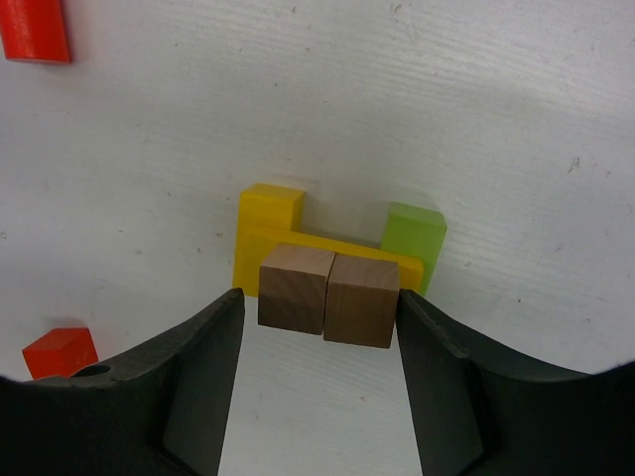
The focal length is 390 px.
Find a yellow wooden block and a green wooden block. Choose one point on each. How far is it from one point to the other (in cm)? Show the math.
Yellow wooden block: at (268, 223), depth ≈ 16.9 cm
Green wooden block: at (415, 233), depth ≈ 16.1 cm
Offset in the image plane ≈ 6.2 cm
Depth offset = 16.9 - 16.1 = 0.8 cm
Straight-line distance = √(offset in the image plane² + depth offset²) = √(6.2² + 0.8²) = 6.3 cm
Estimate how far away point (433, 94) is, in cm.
16.5
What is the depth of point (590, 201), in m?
0.169
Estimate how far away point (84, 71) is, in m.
0.178
